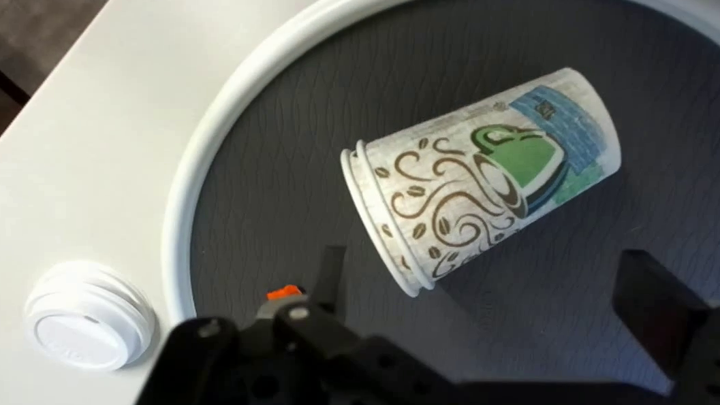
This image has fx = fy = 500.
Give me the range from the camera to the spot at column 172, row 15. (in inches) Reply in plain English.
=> Roughly 12.1in from the viewpoint.
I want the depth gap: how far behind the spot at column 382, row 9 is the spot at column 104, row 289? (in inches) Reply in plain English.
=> About 4.4in.
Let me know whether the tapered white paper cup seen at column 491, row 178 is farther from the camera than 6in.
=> Yes.
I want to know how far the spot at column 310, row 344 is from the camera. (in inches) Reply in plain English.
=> That's 4.1in.
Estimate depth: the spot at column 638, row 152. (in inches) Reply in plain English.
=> Estimated at 11.4in.
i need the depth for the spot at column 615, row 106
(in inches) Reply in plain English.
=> 11.1in or so.
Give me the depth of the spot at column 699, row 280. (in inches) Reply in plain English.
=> 12.7in or so.
